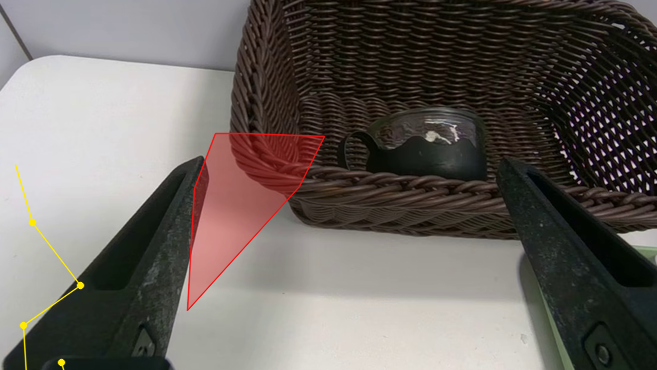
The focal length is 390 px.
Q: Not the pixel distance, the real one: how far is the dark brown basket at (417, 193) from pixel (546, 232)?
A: 0.089 m.
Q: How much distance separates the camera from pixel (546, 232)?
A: 0.095 m.
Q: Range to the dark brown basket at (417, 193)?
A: 0.183 m.
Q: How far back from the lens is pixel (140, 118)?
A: 0.318 m.
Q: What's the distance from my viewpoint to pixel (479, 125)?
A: 0.241 m.
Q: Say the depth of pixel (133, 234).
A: 0.084 m.
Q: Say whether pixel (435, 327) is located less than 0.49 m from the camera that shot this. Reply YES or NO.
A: YES.
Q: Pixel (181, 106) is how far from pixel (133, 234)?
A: 0.272 m.
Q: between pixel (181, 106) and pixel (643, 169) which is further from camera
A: Pixel (181, 106).
